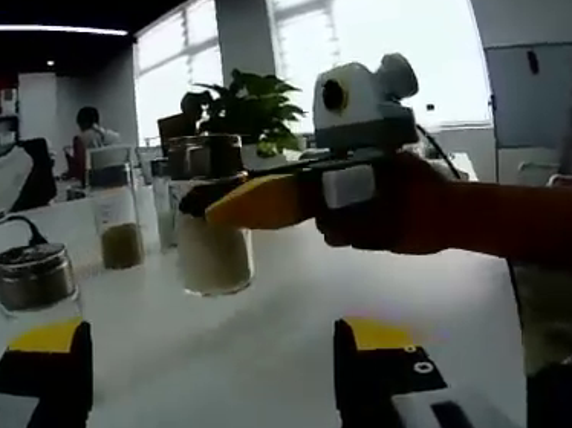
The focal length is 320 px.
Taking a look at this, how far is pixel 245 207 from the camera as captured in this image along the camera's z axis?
15.4 centimetres

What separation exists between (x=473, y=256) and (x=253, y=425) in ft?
0.931

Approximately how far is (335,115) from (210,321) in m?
0.181

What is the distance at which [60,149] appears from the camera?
13.130 ft

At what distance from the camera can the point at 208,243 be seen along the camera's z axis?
0.169 m

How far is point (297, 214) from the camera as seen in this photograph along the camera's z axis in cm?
16.6

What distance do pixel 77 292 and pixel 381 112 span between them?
21.2 centimetres

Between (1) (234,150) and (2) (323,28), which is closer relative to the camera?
(1) (234,150)

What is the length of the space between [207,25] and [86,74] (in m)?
2.962

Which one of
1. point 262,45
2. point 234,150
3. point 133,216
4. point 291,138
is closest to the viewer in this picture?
point 234,150

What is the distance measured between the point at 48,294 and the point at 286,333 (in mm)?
154

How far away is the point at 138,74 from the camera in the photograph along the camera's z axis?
146.64 inches

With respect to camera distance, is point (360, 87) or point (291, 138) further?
point (291, 138)

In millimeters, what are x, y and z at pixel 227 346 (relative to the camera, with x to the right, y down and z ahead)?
(-35, 89, 199)

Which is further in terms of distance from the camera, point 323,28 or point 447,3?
point 323,28

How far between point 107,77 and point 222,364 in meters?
5.205

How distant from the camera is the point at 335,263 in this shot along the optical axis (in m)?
0.337

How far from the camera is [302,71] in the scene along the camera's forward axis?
98.10 inches

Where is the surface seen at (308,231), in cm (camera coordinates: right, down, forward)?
(3.3, 2.6, 46.7)

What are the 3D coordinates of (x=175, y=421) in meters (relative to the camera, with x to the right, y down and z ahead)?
(-0.048, 0.105, 0.129)

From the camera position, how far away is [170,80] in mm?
3407

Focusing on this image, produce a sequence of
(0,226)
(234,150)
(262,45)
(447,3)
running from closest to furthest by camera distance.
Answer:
(234,150), (0,226), (447,3), (262,45)

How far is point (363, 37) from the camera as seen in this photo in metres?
2.138
